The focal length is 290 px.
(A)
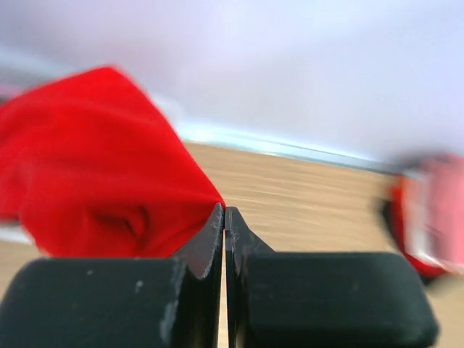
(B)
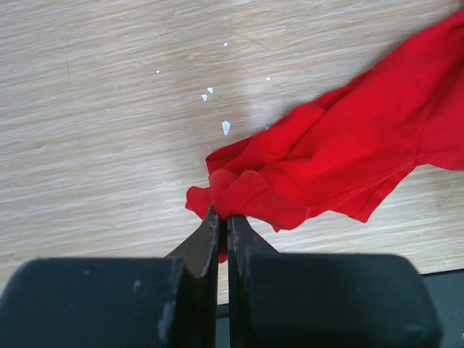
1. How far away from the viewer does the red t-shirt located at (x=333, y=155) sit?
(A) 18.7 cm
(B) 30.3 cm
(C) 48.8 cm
(B) 30.3 cm
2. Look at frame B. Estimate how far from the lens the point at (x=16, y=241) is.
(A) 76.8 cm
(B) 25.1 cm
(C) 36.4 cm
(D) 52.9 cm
(C) 36.4 cm
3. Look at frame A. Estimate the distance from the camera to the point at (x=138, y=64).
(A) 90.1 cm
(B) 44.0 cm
(B) 44.0 cm
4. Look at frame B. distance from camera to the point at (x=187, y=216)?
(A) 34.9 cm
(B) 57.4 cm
(A) 34.9 cm
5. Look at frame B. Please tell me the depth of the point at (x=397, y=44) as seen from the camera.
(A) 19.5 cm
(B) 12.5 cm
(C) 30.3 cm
(C) 30.3 cm
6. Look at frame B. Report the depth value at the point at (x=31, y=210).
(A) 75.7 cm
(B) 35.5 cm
(B) 35.5 cm
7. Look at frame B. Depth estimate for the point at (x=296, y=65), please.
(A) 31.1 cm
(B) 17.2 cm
(A) 31.1 cm
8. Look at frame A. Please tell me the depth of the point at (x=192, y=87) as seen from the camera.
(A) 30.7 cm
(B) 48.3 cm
(B) 48.3 cm
